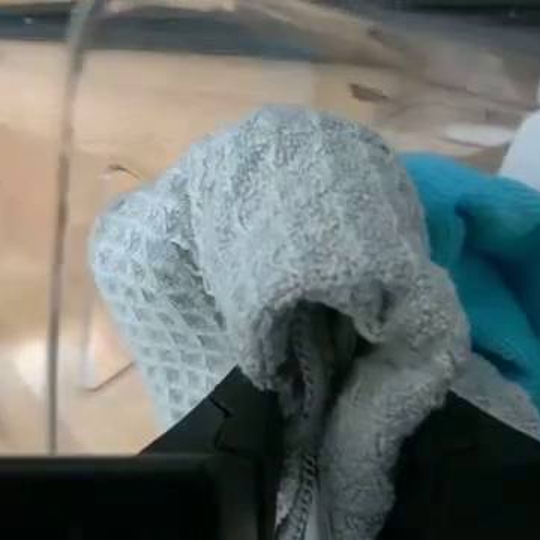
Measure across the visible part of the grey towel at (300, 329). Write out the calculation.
Physical size ~ 7.2 cm
Edge pixels: (208, 139), (388, 510)
Size in the image = sqrt((388 - 208)**2 + (510 - 139)**2) = 412 px
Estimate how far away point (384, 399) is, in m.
0.074
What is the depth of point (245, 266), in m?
0.078
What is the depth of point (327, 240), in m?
0.072
